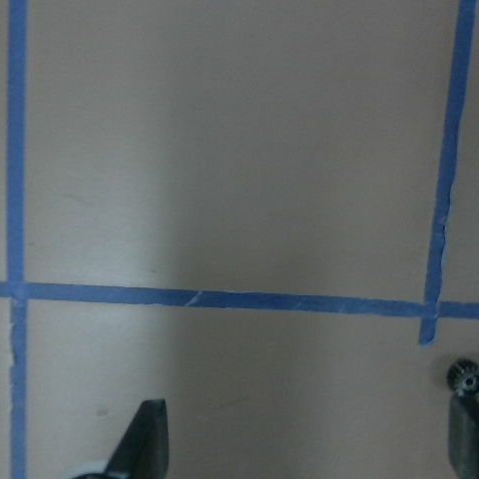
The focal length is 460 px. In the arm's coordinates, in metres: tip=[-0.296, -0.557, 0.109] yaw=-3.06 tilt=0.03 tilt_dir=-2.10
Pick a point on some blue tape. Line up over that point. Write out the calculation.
Blue tape: at (433, 251)
Spot straight below the gripper: (288, 320)
Gap right in the image ≈ 0.085 m
Gap up in the image ≈ 0.039 m
Image right, in the arm's axes = (cos(yaw), sin(yaw)) = (cos(-3.06), sin(-3.06)) = (-0.997, -0.082)
Image up, in the arm's axes = (-sin(yaw), cos(yaw)) = (0.082, -0.997)
Move = gap right × image right + gap up × image up = 0.085 × (-0.997, -0.082) + 0.039 × (0.082, -0.997) = (-0.082, -0.046) m
New position = tip + move = (-0.296, -0.557) + (-0.082, -0.046) = (-0.378, -0.603) m
Length of the move = √((-0.082)² + (-0.046)²) = 0.094 m
Lined up before moving (within 0.02 m)? 0.094 ≥ 0.02, so no
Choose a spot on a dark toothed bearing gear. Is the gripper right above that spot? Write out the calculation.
Dark toothed bearing gear: at (467, 378)
Spot straight below the gripper: (288, 320)
Gap right in the image ≈ 0.106 m
Gap up in the image ≈ -0.037 m
Image right, in the arm's axes = (cos(yaw), sin(yaw)) = (cos(-3.06), sin(-3.06)) = (-0.997, -0.082)
Image up, in the arm's axes = (-sin(yaw), cos(yaw)) = (0.082, -0.997)
Move = gap right × image right + gap up × image up = 0.106 × (-0.997, -0.082) + (-0.037) × (0.082, -0.997) = (-0.109, 0.028) m
New position = tip + move = (-0.296, -0.557) + (-0.109, 0.028) = (-0.405, -0.529) m
Length of the move = √((-0.109)² + 0.028²) = 0.113 m
Lined up (within 0.02 m)? 0.113 ≥ 0.02, so no
